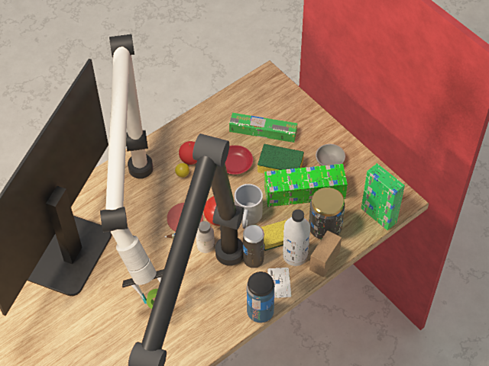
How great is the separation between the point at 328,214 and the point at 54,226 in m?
0.68

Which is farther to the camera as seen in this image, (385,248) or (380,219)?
(385,248)

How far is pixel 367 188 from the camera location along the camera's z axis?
256.4cm

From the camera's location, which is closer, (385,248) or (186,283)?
(186,283)

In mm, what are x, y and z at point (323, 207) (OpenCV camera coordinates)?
(201, 61, 2509)

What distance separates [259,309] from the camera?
2402mm

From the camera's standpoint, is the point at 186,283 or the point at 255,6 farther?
the point at 255,6

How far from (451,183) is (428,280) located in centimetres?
53.2

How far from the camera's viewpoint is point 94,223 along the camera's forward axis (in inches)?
103.35

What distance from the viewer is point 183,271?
6.656ft

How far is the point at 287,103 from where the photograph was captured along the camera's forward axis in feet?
9.42

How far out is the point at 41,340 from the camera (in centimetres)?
244.2

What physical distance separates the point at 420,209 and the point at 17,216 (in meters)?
1.08

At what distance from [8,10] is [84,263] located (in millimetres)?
2164

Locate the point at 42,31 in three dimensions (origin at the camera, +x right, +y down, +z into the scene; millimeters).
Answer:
(-880, -660, 4305)

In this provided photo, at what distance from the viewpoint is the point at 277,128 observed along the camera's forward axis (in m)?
2.77

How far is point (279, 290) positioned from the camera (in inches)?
99.02
